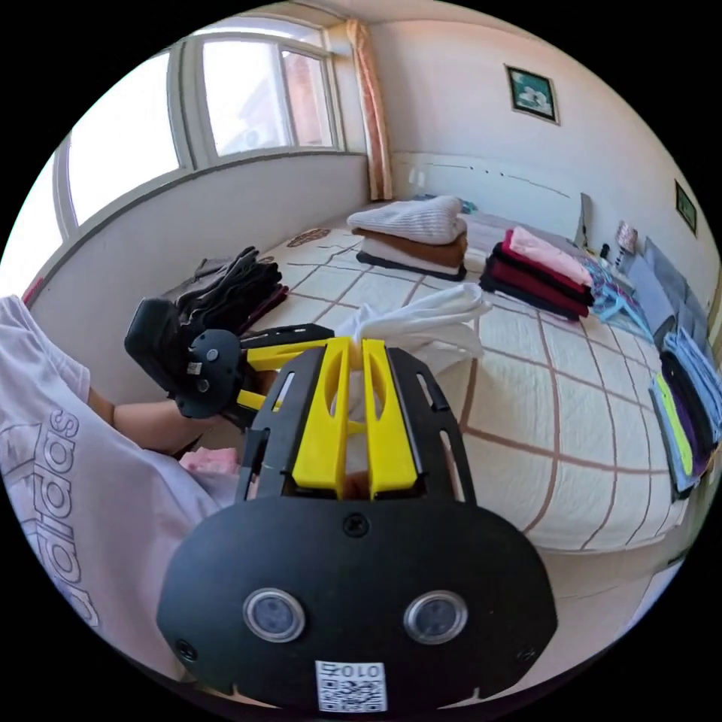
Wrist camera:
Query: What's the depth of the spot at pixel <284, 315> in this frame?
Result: 577 mm
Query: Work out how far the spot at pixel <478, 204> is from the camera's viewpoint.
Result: 1526 mm
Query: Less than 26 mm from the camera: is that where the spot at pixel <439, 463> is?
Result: No
